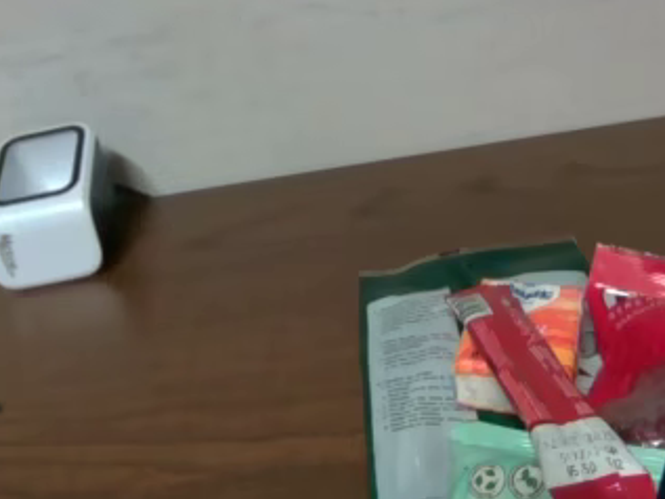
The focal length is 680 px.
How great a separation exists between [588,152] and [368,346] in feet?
0.97

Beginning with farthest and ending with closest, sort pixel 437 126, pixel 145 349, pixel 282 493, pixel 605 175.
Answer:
pixel 437 126
pixel 605 175
pixel 145 349
pixel 282 493

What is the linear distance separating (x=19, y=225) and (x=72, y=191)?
0.04m

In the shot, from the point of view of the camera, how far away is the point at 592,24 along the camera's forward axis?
56.8cm

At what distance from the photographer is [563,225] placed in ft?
1.56

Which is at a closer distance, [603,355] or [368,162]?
[603,355]

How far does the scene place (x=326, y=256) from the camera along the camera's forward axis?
0.49m

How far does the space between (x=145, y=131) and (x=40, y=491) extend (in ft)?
1.17

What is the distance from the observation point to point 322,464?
32.0cm

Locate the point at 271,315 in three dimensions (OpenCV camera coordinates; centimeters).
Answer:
(-3.9, 4.3, 43.5)

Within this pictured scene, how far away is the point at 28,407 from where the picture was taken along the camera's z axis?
0.39 metres

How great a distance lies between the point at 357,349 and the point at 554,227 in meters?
0.18

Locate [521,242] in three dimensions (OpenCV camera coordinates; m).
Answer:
(0.126, -0.005, 0.463)

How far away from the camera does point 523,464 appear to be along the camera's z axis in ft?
0.79

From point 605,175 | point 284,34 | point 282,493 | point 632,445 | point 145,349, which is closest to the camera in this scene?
point 632,445

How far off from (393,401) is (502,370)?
7.4 centimetres

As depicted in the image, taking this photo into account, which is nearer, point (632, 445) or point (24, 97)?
point (632, 445)

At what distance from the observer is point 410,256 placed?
0.47 m

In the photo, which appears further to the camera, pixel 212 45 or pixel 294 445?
pixel 212 45

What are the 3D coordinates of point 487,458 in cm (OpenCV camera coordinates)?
(5.7, 7.7, 25.2)

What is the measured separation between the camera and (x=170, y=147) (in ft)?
2.01

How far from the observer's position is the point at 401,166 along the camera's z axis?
0.60 metres

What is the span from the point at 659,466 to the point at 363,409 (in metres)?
0.15
